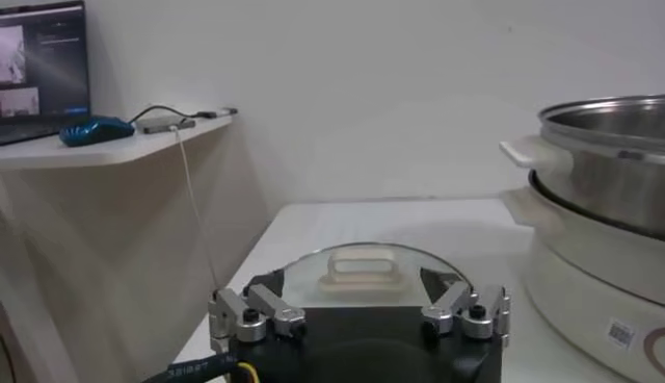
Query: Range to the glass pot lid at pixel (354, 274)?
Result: approximately 16.7 inches
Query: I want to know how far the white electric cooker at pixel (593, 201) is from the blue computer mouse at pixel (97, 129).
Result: approximately 23.8 inches
